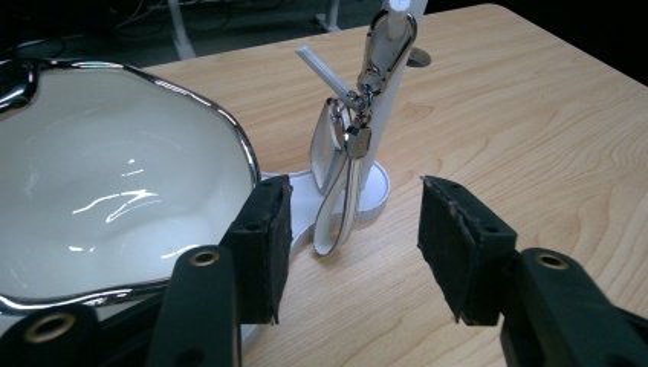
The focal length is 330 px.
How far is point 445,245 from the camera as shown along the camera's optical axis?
0.088 metres

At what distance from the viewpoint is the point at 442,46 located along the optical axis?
0.432 m

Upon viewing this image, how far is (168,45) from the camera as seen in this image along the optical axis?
1543 millimetres

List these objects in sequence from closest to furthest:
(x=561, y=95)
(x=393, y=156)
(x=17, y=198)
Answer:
(x=17, y=198) → (x=393, y=156) → (x=561, y=95)

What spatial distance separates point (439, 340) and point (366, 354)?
0.047m

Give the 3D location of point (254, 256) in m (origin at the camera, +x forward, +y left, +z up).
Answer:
(0.074, 0.016, -0.016)

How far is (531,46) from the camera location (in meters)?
0.458

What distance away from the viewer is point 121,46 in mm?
1499

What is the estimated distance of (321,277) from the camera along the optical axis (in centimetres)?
22.0

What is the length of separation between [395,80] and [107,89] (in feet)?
0.490

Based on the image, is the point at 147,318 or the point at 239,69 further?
the point at 239,69

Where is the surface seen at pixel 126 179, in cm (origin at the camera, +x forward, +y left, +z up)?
(19.5, 11.7, 0.2)

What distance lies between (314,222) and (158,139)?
0.111m

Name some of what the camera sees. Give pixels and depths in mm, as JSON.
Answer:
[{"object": "key strap", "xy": [341, 190], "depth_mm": 206}, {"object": "white stand", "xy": [382, 100], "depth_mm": 180}, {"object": "bowl", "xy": [115, 190], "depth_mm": 193}]

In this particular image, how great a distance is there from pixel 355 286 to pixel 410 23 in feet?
0.515

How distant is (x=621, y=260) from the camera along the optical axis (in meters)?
0.250

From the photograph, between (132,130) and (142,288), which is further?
(132,130)

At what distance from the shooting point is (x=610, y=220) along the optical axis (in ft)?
0.895
